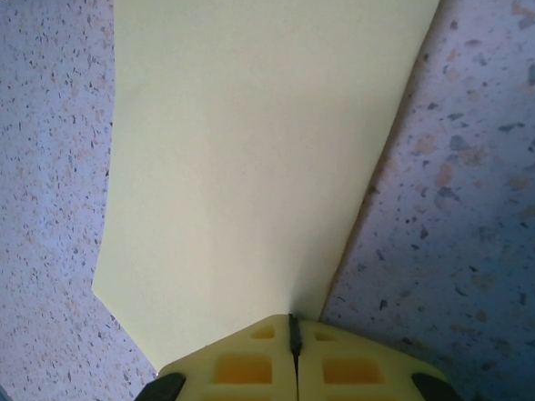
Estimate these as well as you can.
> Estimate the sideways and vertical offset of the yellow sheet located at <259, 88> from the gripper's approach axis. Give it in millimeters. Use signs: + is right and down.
(-10, -58)
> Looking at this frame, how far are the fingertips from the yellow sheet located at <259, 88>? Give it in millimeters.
65
